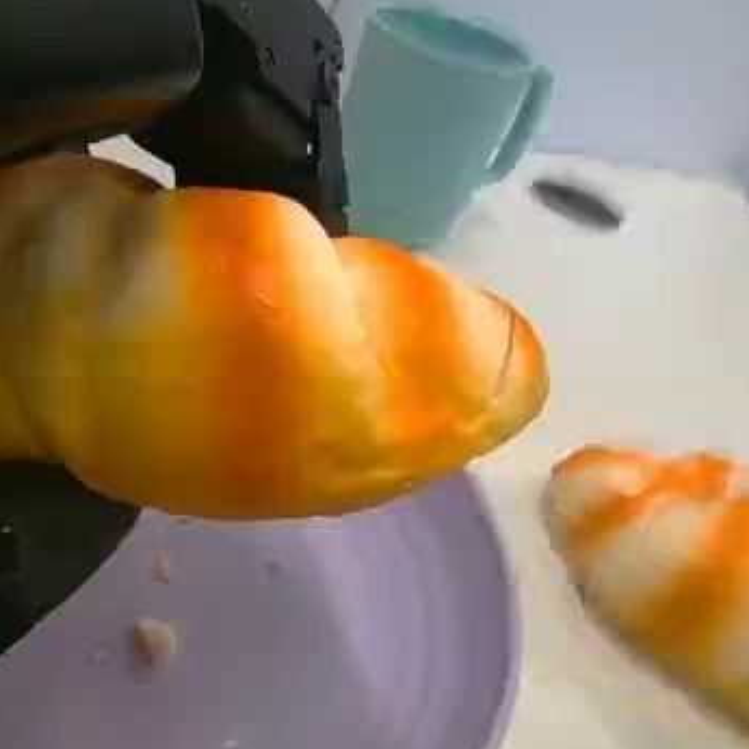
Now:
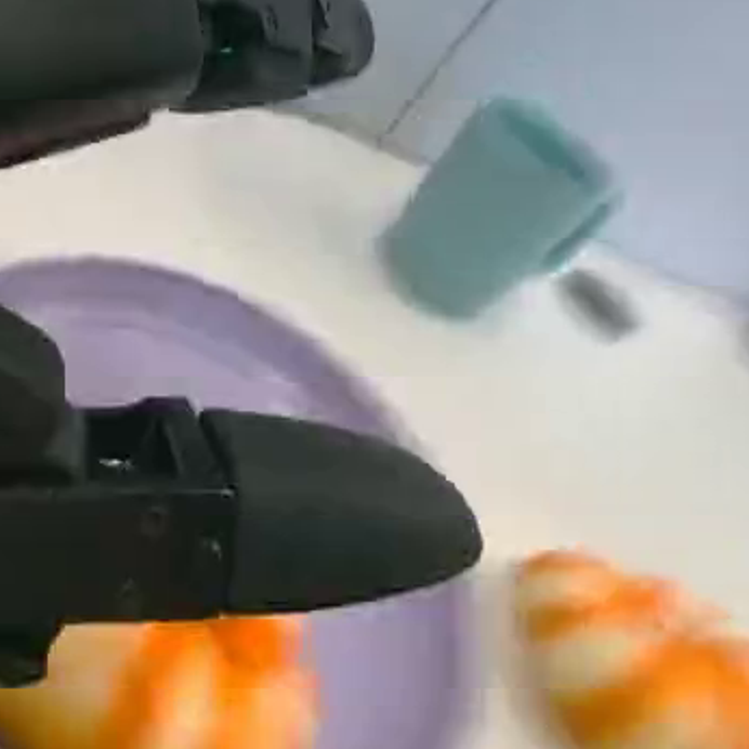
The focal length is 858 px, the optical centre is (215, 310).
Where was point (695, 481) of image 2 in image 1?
[730, 349]
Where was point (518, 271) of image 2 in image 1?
[470, 178]
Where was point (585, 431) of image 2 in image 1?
[593, 327]
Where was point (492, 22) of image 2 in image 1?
out of view
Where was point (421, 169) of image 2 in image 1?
hidden
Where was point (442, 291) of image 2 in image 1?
[397, 222]
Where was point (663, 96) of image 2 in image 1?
out of view
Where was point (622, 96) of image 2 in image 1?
out of view
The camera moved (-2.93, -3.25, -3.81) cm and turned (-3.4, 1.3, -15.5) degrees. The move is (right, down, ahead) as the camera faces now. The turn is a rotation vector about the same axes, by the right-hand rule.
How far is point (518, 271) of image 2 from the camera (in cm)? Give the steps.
Same point in image 1: (470, 178)
Lens distortion: small
Without the rotation = (470, 178) rotated by (3.4, -1.3, 15.5) degrees = (484, 198)
Parallax in y = 198 - 271 = -73 px
Pixels from centre = 198 - 310 = -112 px
Depth = (focal length * move down - pixels from centre * move ahead) / parallax = (858 * (-3.25) - (-112) * (-3.81)) / (-73) = (-2788.5 - 426.72) / (-73) = -3215.22 / (-73) = 44.0 cm
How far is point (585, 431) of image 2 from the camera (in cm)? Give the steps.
Same point in image 1: (593, 327)
Lens distortion: small
Without the rotation = (593, 327) rotated by (3.4, -1.3, 15.5) degrees = (558, 373)
Parallax in y = 373 - 431 = -58 px
Pixels from centre = 373 - 310 = 63 px
Depth = (focal length * move down - pixels from centre * move ahead) / parallax = (858 * (-3.25) - 63 * (-3.81)) / (-58) = (-2788.5 - (-240.03)) / (-58) = -2548.47 / (-58) = 43.9 cm
